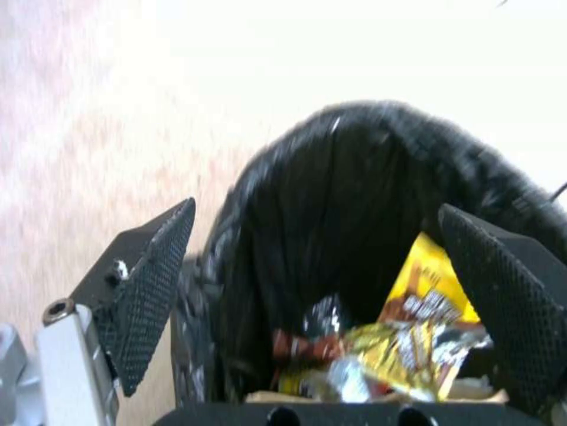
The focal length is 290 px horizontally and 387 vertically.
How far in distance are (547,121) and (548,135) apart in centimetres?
4.1

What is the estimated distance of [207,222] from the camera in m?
0.457

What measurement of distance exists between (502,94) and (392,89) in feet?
0.888

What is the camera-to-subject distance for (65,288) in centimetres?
39.6

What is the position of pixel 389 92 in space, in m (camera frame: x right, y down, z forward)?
(0.238, -0.206, 0.633)

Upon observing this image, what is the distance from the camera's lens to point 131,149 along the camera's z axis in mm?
507

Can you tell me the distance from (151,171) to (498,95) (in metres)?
0.763

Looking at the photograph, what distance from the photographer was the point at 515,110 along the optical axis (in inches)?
25.19

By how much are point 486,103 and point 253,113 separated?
20.77 inches

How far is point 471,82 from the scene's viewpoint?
2.206ft

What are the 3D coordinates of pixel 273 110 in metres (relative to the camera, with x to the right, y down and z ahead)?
(-0.018, -0.159, 0.579)

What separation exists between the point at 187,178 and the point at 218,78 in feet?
0.690

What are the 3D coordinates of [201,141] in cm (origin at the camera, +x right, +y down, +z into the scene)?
(-14.7, -10.2, 52.8)

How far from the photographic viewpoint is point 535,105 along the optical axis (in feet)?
2.145

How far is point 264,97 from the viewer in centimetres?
59.3

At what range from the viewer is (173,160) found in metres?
0.503

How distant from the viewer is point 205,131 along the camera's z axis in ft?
1.768
